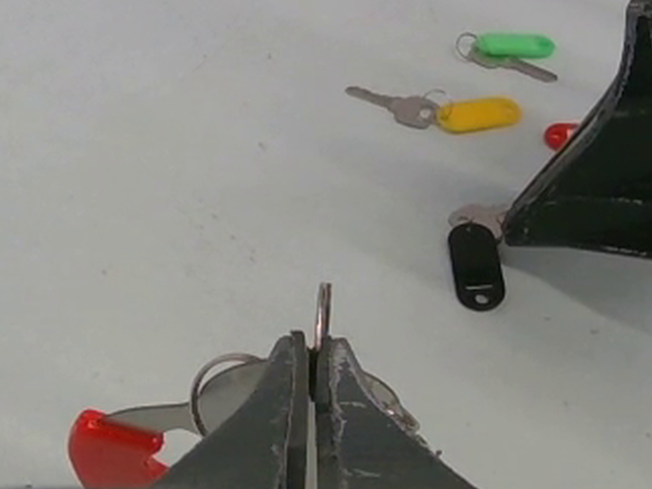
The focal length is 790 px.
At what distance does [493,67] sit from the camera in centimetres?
46.8

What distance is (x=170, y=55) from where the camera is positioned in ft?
1.527

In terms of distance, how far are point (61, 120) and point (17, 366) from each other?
0.156 meters

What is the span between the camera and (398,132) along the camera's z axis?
427mm

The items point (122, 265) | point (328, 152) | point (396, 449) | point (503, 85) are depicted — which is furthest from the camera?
point (503, 85)

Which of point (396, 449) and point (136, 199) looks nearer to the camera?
point (396, 449)

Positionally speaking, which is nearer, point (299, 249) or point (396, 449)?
point (396, 449)

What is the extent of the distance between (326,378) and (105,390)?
8.73 inches

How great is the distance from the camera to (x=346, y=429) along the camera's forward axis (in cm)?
9.6

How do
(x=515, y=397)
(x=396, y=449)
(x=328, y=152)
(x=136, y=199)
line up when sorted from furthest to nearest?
1. (x=328, y=152)
2. (x=136, y=199)
3. (x=515, y=397)
4. (x=396, y=449)

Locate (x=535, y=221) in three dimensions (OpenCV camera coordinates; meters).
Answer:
(0.090, -0.010, 0.340)

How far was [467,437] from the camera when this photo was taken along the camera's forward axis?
309mm

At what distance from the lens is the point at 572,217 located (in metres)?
0.331

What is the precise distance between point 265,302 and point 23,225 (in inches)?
4.92

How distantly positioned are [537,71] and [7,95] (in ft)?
0.997

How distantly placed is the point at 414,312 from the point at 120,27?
0.267 m

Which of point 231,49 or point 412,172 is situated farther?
point 231,49

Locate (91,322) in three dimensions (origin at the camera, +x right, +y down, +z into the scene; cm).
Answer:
(-10.1, 3.4, 33.8)

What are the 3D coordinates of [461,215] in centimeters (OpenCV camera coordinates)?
(6.6, -1.4, 38.7)

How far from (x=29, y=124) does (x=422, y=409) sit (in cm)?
25.9

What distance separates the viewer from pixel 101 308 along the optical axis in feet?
1.127

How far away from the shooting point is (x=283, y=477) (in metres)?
0.081

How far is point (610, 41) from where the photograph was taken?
19.25 inches
